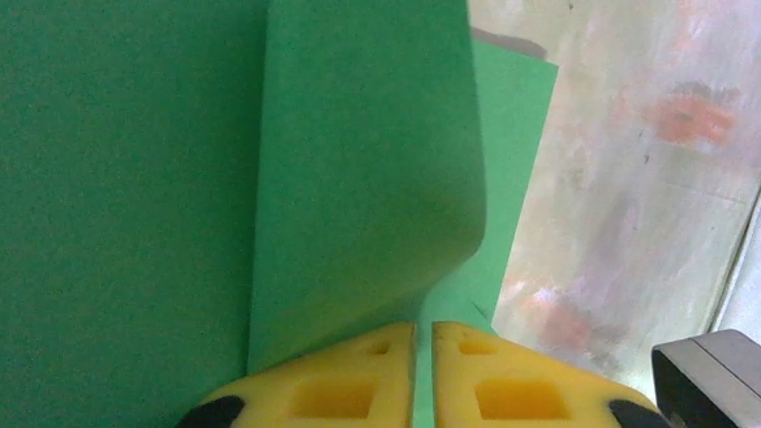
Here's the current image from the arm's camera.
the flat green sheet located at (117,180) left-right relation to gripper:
Left
